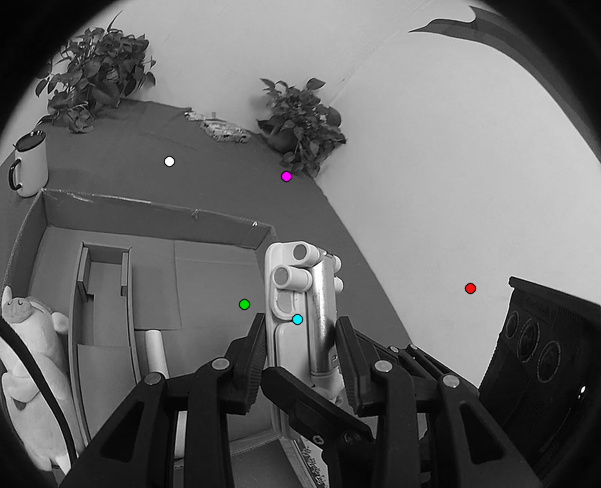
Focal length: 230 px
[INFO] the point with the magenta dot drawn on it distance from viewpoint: 90.6 cm
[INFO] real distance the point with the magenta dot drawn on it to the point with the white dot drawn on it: 49.2 cm
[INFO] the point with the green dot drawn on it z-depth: 38.6 cm
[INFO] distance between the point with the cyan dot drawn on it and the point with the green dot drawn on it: 29.2 cm
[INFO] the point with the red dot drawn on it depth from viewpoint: 54.0 cm
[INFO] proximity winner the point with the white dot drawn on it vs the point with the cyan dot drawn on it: The point with the cyan dot drawn on it
